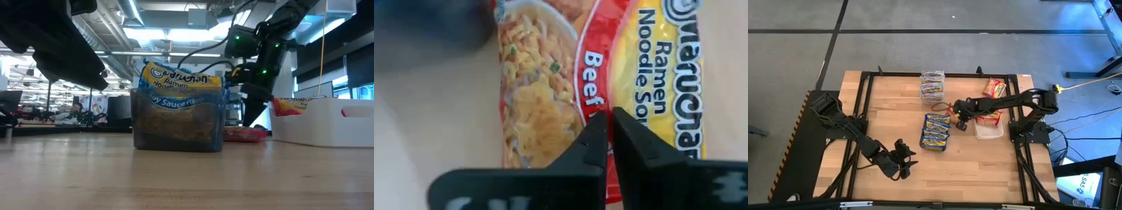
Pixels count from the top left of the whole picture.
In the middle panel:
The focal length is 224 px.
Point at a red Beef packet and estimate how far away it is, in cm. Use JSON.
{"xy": [592, 59], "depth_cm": 10.3}
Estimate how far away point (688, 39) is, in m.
0.106
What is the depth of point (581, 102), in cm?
10.2
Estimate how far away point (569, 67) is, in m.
0.102
